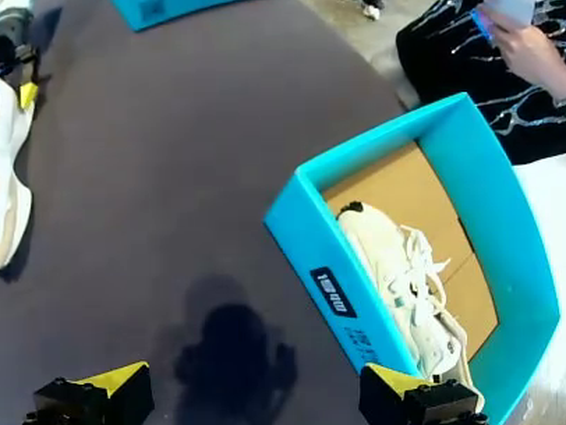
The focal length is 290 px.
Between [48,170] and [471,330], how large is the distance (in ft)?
2.234

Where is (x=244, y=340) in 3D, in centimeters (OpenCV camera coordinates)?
(-4.2, 14.4, 30.7)

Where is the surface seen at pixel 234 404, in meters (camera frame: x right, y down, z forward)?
(-0.053, 0.220, 0.282)

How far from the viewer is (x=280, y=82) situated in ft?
1.380

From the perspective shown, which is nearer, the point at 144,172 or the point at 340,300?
the point at 340,300

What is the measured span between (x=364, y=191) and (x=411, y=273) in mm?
144

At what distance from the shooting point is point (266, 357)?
0.307m

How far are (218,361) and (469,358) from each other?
1.302 ft

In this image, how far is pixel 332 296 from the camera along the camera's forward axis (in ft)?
0.914

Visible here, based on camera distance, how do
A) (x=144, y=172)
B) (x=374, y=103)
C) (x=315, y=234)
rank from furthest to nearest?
(x=374, y=103), (x=144, y=172), (x=315, y=234)

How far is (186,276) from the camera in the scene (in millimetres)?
312

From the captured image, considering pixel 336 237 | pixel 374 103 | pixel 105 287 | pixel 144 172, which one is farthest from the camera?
pixel 374 103

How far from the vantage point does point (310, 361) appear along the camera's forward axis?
31.6 cm

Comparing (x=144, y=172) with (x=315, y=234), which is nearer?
(x=315, y=234)

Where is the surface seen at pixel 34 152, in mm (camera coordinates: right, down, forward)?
(-350, -106, 305)

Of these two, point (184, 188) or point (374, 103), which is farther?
point (374, 103)

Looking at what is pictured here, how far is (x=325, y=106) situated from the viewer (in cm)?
42.5

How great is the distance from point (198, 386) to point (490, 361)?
431 mm

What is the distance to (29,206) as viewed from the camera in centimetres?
26.9

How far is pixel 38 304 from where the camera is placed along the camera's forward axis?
0.838 feet

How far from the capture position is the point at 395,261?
0.957 feet

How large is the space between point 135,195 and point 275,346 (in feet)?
0.807

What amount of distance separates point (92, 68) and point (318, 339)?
52.6 centimetres
